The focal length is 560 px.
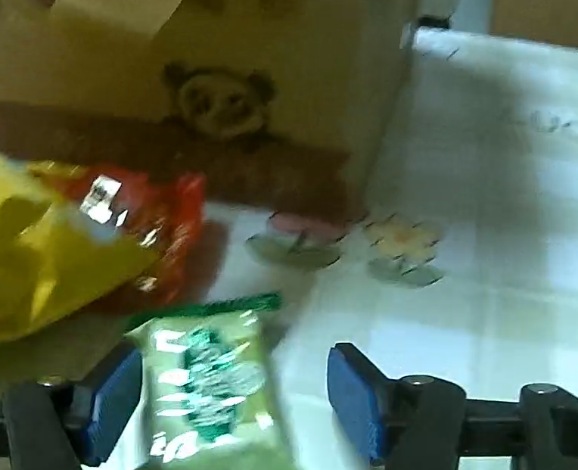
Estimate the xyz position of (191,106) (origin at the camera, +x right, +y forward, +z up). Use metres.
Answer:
(-0.036, 0.209, 0.049)

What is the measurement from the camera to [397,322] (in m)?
0.188

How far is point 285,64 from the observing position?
0.606 feet

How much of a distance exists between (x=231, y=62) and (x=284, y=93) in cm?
2.2

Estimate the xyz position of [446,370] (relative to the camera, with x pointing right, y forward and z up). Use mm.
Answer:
(51, 172, -43)

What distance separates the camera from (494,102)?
30.0 cm

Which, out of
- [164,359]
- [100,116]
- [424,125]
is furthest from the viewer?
[424,125]

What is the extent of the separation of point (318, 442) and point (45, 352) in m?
0.092

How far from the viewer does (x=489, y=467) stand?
0.140 meters

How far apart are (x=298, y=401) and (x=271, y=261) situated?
6.4 centimetres

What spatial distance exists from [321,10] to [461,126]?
0.138m

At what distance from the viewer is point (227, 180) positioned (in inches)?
9.00

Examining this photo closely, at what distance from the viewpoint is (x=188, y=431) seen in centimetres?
12.7

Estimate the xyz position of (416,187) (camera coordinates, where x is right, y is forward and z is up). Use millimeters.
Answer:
(56, 244, 21)

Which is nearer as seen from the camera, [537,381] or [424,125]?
[537,381]

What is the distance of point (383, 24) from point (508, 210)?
0.093m

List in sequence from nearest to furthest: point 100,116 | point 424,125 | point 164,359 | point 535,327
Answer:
point 164,359 → point 535,327 → point 100,116 → point 424,125

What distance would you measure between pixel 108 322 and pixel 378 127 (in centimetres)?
14.2

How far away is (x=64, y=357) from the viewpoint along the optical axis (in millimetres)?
170

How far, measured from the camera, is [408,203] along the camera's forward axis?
9.22 inches

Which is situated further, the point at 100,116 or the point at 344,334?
the point at 100,116

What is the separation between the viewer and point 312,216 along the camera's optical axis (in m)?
0.229

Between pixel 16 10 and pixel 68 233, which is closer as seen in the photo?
pixel 68 233
